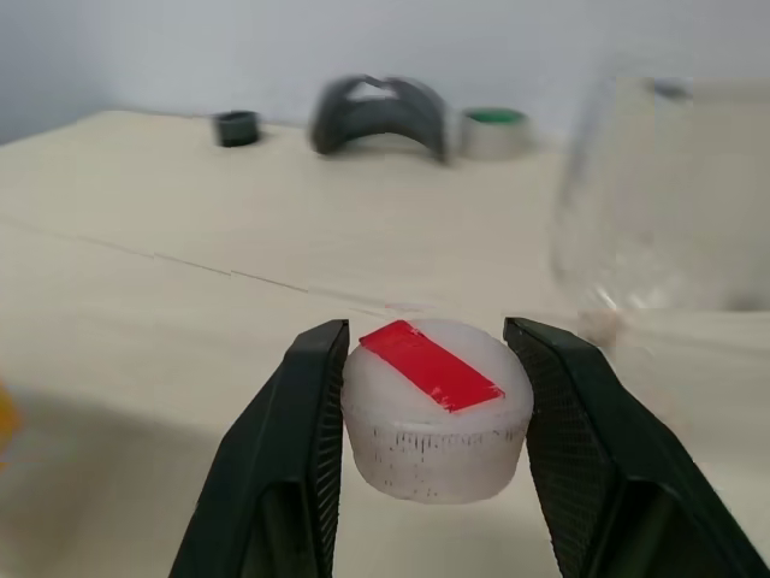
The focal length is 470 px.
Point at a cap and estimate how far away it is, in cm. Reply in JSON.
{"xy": [434, 407], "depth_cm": 7.4}
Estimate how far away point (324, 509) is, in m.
0.06
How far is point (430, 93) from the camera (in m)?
0.60
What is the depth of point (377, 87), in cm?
58.9
